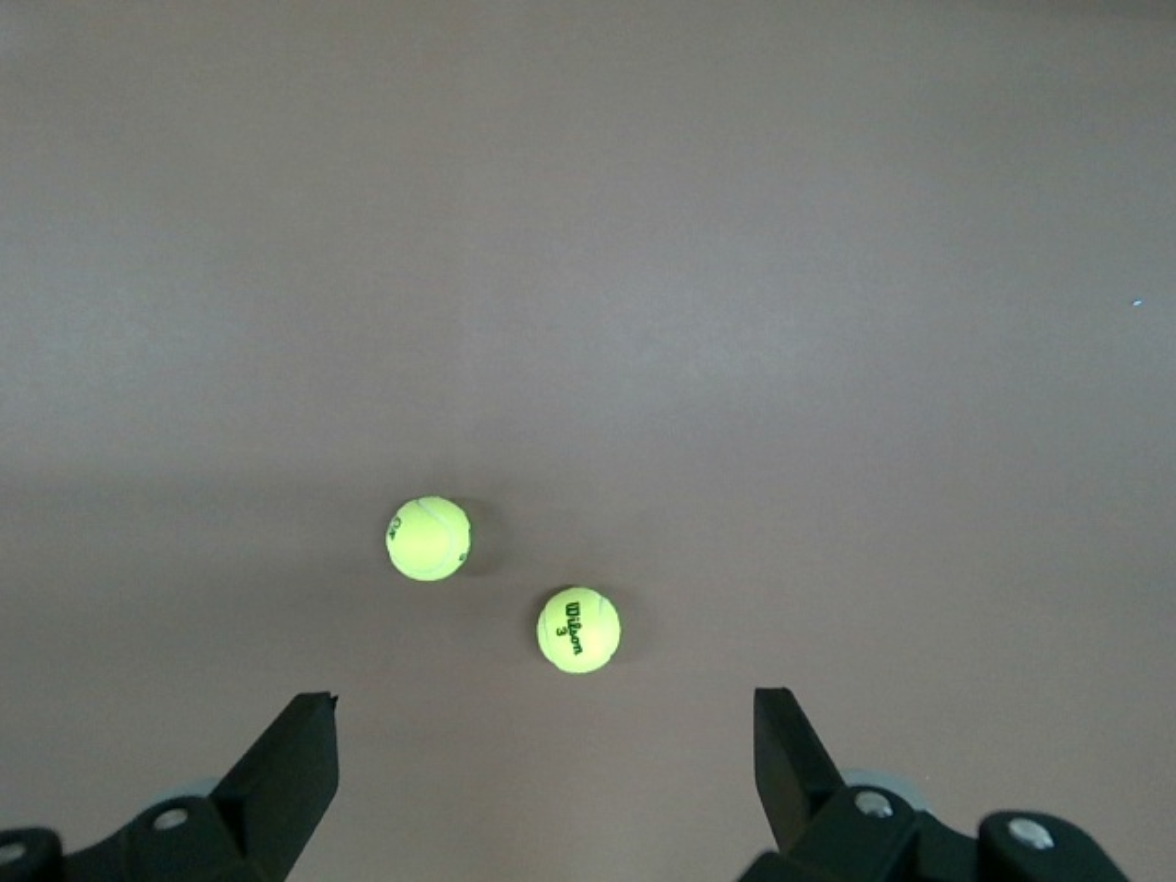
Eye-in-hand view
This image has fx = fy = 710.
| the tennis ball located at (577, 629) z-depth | 56 centimetres |
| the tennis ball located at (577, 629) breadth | 7 centimetres |
